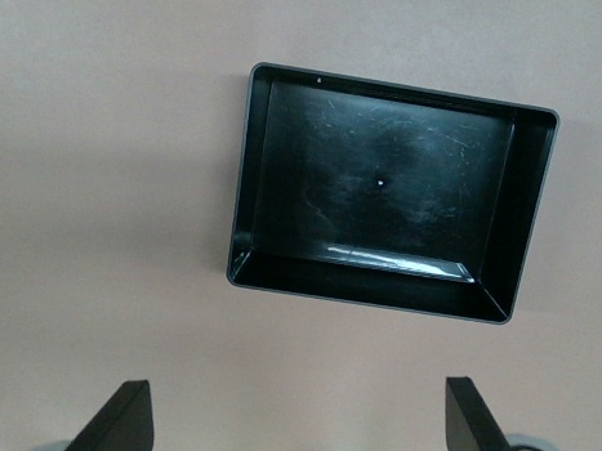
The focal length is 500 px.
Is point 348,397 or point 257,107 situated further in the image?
point 348,397

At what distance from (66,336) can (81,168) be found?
235mm

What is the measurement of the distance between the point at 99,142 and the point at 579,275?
25.16 inches

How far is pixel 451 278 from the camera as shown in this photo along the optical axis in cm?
64.2

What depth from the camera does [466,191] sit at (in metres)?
0.620

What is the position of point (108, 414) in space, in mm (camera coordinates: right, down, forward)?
(-49, 48, 132)

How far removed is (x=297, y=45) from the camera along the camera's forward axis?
589 millimetres

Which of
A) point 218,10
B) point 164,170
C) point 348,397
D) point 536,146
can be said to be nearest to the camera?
point 536,146

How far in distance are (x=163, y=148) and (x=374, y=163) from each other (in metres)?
0.264

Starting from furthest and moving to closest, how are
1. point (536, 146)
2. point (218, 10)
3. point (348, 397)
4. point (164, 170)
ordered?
point (348, 397) > point (164, 170) > point (218, 10) > point (536, 146)

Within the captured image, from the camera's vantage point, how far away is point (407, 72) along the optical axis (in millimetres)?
588

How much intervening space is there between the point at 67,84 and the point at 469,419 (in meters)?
0.631

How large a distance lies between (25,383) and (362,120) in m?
0.588

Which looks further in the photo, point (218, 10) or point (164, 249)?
point (164, 249)

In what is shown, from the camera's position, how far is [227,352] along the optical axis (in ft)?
2.273

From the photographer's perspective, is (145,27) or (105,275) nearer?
(145,27)

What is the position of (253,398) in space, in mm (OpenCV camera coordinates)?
(-65, 240, 707)

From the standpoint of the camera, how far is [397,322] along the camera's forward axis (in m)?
0.669

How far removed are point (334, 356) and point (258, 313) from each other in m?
0.119

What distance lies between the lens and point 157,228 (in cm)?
65.6

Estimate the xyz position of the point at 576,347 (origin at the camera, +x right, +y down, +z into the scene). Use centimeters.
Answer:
(37.5, 16.6, 65.9)

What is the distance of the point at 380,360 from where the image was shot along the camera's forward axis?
0.682m

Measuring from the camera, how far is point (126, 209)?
25.67 inches
